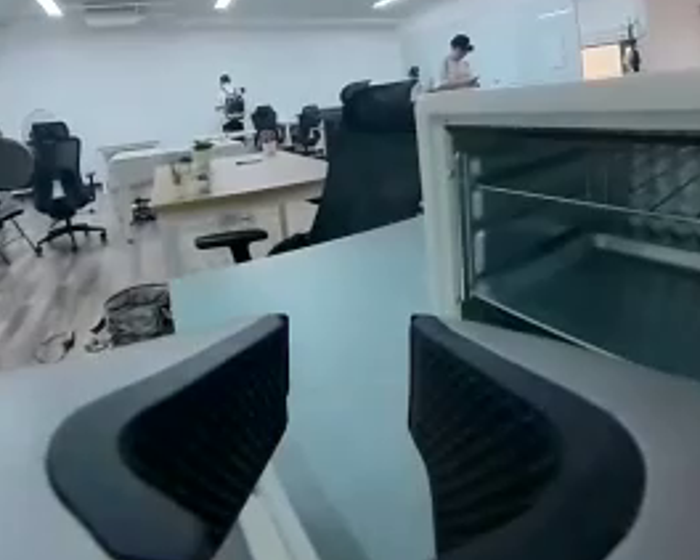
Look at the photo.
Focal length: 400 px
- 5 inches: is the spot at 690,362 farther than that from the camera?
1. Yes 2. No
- 1
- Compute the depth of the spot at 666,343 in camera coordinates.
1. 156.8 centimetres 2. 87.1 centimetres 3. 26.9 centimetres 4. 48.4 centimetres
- 3
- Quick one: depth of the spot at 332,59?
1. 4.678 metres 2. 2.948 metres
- 1
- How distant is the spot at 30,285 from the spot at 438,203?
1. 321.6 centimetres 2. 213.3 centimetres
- 1
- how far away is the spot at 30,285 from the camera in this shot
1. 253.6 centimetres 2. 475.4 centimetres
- 1
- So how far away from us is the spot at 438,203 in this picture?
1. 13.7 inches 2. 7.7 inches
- 1
